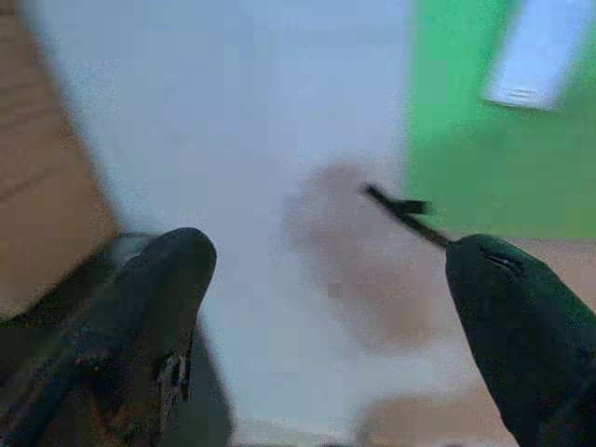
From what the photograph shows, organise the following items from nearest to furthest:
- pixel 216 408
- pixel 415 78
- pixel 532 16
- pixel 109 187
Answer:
pixel 532 16 → pixel 415 78 → pixel 109 187 → pixel 216 408

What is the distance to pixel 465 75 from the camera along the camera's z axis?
33.1cm

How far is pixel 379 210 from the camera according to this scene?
0.439 meters

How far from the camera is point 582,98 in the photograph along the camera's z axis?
317 millimetres

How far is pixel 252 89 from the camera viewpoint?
1.284 ft

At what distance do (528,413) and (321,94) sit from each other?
0.351 meters

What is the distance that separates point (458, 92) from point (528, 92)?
5.6 centimetres

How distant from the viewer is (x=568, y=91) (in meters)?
0.316

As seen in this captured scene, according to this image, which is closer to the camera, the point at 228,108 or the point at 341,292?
the point at 228,108

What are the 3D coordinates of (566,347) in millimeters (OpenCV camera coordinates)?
(44, 20, 62)

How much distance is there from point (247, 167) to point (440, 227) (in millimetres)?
235

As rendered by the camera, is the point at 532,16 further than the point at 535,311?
Yes

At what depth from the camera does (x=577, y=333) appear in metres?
0.062

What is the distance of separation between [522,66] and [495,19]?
0.147 ft

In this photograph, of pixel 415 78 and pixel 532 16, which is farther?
pixel 415 78

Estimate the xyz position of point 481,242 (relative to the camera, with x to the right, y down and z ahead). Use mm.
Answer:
(43, 4, 89)

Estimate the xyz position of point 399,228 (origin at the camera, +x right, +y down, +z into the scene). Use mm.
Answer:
(119, 3, 446)

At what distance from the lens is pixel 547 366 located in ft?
0.209

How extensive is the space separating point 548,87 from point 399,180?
0.505 feet

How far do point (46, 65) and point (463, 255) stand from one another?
450 mm

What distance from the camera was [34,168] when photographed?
0.388 meters

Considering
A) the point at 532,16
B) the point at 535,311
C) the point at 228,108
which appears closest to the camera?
the point at 535,311

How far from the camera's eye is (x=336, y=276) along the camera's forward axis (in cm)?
52.7
